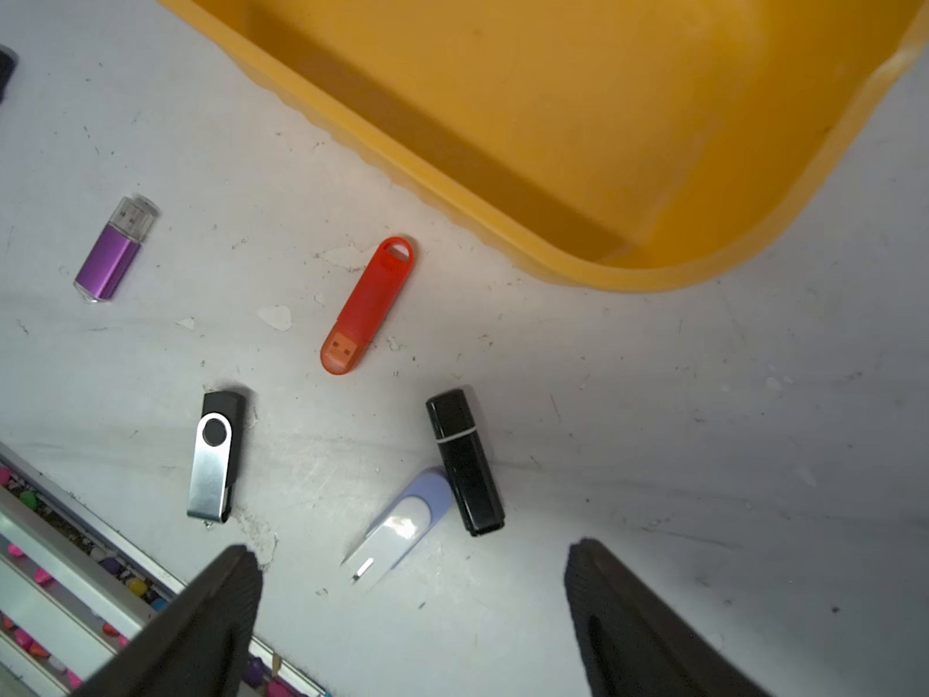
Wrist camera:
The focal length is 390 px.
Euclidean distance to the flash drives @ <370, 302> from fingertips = 105 mm
